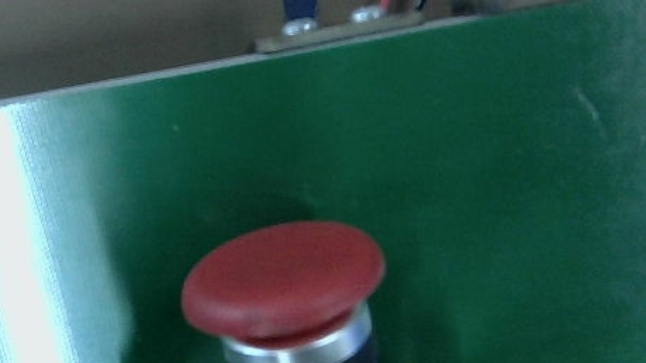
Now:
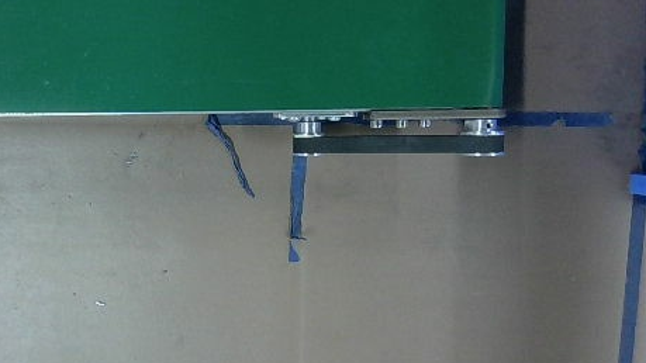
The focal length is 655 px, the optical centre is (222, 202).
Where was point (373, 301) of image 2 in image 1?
out of view
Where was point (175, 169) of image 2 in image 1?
out of view
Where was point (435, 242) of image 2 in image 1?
out of view
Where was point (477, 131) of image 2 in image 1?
out of view
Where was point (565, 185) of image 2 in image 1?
out of view
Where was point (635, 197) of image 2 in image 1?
out of view
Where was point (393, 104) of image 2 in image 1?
out of view
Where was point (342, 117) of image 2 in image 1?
out of view
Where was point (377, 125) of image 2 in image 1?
out of view
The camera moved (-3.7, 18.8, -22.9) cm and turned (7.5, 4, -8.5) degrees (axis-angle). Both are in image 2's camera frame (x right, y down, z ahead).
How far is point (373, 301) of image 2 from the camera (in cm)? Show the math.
In image 1: out of view, so can't triangulate
Estimated depth ~ 46.9 cm
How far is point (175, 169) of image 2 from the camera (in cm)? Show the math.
In image 1: out of view, so can't triangulate
Estimated depth ~ 46.1 cm
